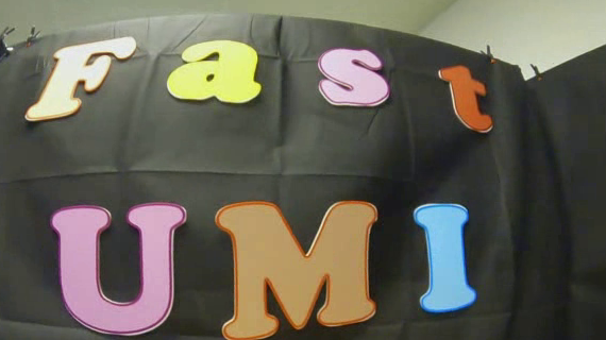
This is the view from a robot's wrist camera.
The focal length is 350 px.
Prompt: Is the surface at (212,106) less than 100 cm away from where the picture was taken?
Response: yes

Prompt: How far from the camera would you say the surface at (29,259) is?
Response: 52.3 cm

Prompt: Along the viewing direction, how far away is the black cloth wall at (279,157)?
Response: 70.6 cm

